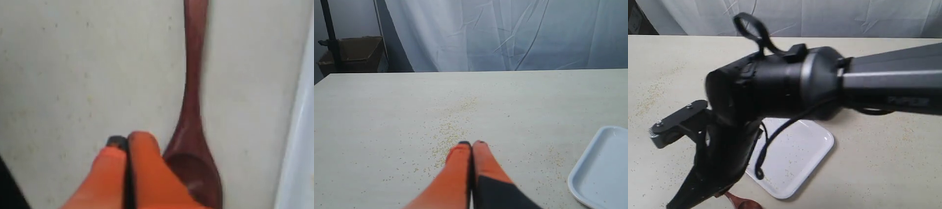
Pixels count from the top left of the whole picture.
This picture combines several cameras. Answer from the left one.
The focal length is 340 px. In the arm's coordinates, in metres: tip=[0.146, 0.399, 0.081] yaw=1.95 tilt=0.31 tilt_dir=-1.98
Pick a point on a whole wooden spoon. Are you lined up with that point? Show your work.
Whole wooden spoon: at (195, 56)
Spot straight below the gripper: (158, 107)
Gap right in the picture ~ 0.020 m
Gap up in the picture ~ 0.032 m
Picture right, in the arm's axes = (cos(yaw), sin(yaw)) = (cos(1.95), sin(1.95)) = (-0.370, 0.929)
Picture up, in the arm's axes = (-sin(yaw), cos(yaw)) = (-0.929, -0.370)
Move = gap right * picture right + gap up * picture up = 0.020 * (-0.370, 0.929) + 0.032 * (-0.929, -0.370) = (-0.037, 0.007) m
Goal = tip + move = (0.146, 0.399) + (-0.037, 0.007) = (0.109, 0.406) m
Distance to move = sqrt((-0.037)**2 + 0.007**2) = 0.038 m
Lined up (within 0.02 m)? 0.038 >= 0.02, so no
